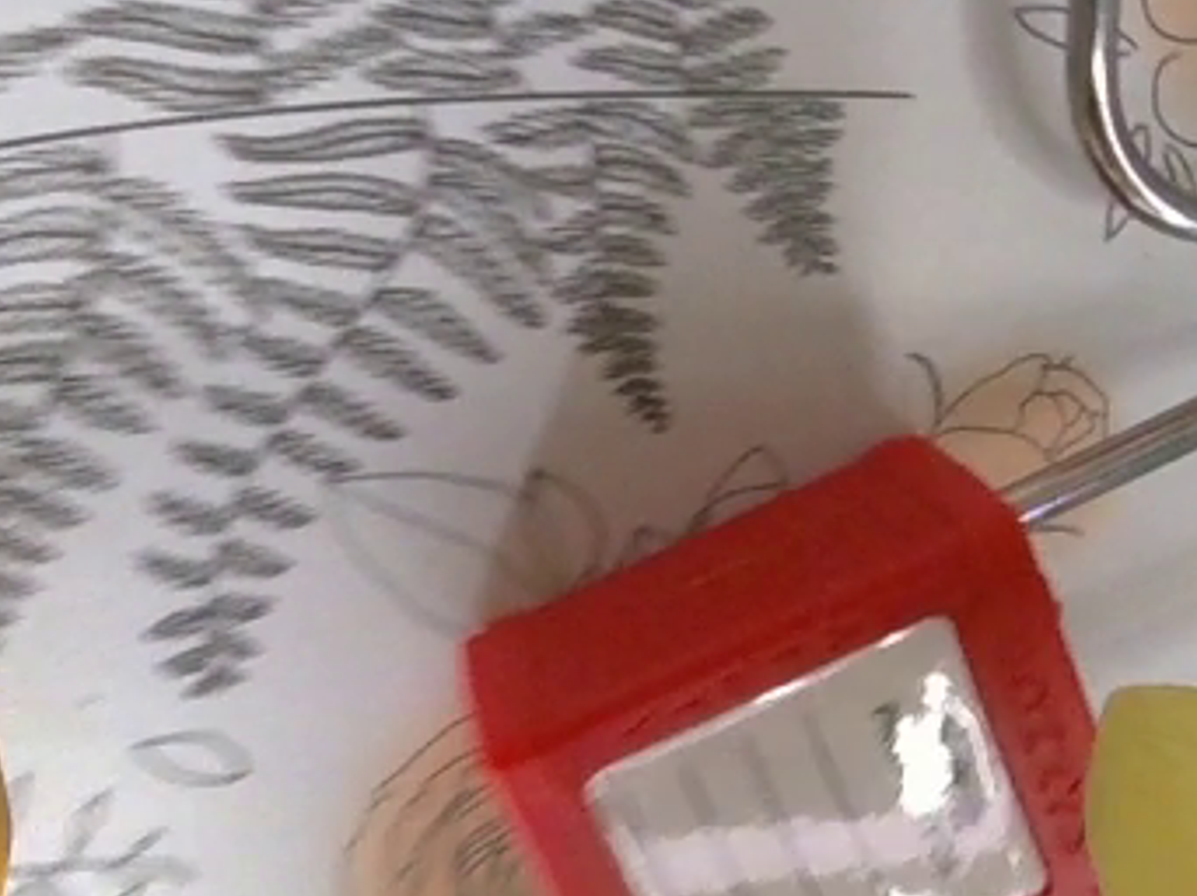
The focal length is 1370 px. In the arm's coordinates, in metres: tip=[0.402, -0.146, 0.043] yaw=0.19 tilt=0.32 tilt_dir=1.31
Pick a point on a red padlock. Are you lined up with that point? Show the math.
Red padlock: pixel (785, 785)
Spot straight below the gripper: (527, 696)
Gap right in the image ≈ 0.019 m
Gap up in the image ≈ -0.008 m
Image right, in the arm's axes = (cos(yaw), sin(yaw)) = (cos(0.19), sin(0.19)) = (0.982, 0.189)
Image up, in the arm's axes = (-sin(yaw), cos(yaw)) = (-0.189, 0.982)
Move = gap right × image right + gap up × image up = 0.019 × (0.982, 0.189) + (-0.008) × (-0.189, 0.982) = (0.020, -0.004) m
Goal = tip + move = (0.402, -0.146) + (0.020, -0.004) = (0.422, -0.150) m
Length of the move = √(0.020² + (-0.004)²) = 0.02040 m
Lined up (within 0.02 m)? 0.02040 ≥ 0.02, so no
